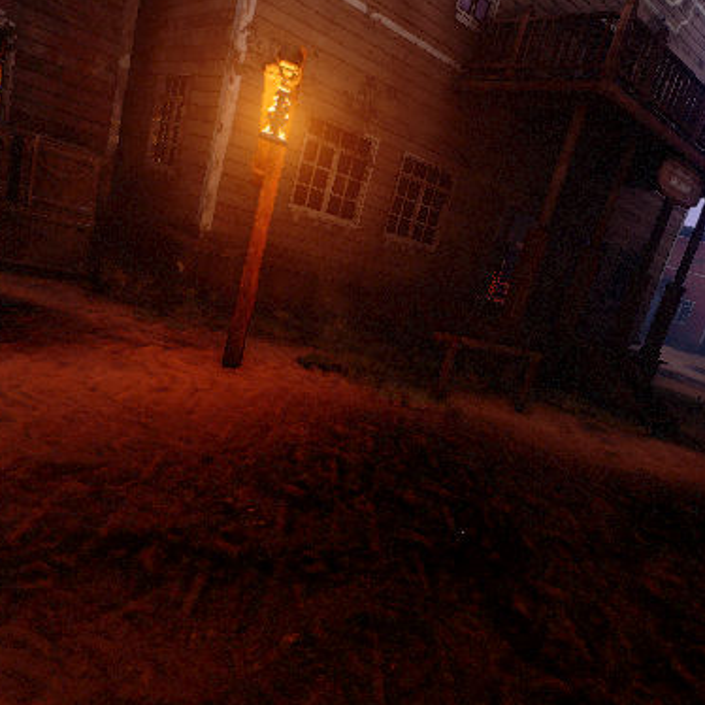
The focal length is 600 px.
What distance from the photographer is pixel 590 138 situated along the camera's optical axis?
37.3ft

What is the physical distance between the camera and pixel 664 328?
13.1 m

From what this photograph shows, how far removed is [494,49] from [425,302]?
4.44 metres

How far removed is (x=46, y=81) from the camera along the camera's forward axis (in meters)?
10.5

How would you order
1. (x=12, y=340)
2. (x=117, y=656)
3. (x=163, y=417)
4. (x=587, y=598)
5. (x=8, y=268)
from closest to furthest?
(x=117, y=656) < (x=587, y=598) < (x=163, y=417) < (x=12, y=340) < (x=8, y=268)

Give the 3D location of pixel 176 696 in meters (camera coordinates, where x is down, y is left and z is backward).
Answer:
(1.36, 0.69, -2.33)

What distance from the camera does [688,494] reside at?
690 centimetres

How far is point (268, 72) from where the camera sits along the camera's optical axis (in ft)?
18.1

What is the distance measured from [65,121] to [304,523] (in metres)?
9.37

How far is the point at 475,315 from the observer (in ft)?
35.6

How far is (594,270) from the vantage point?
35.4ft

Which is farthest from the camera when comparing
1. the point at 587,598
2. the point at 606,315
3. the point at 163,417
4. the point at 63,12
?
the point at 606,315

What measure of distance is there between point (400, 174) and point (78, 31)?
18.1 feet

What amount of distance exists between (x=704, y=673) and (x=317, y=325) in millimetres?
8178

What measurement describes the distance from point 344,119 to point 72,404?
7.04 m

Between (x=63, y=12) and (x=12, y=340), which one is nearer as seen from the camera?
(x=12, y=340)

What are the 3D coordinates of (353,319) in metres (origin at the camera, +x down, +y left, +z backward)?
(-0.58, -0.07, -11.73)

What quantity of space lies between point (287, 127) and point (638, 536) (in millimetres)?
5305

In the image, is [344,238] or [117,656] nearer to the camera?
[117,656]

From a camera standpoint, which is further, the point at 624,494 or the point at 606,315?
the point at 606,315

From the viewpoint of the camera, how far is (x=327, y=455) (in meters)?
5.23

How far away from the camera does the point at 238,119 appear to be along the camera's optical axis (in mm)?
9295

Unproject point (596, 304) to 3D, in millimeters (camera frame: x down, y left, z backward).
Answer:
(-1264, -6727, -16131)
